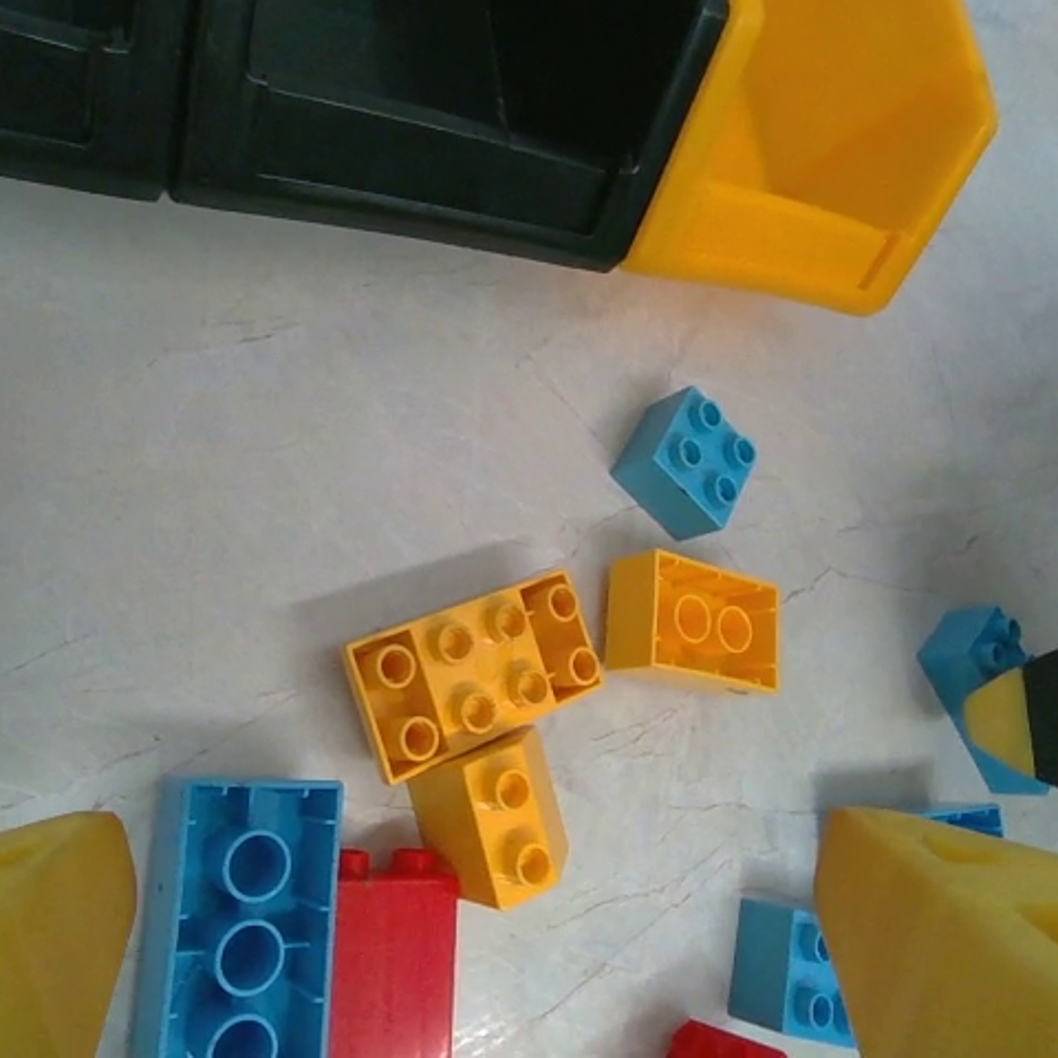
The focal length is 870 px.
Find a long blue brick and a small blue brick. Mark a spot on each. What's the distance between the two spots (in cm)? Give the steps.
Long blue brick: pixel (236, 915), depth ≈ 16.2 cm
Small blue brick: pixel (686, 461), depth ≈ 24.4 cm
Offset across the image ≈ 14.0 cm
Depth offset = 24.4 - 16.2 = 8.2 cm
Straight-line distance = √(offset across the image² + depth offset²) = √(14.0² + 8.2²) = 16.2 cm
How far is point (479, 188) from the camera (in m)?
0.207
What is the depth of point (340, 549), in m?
0.209
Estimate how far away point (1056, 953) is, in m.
0.061
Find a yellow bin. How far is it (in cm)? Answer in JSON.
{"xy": [810, 133], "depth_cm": 32.0}
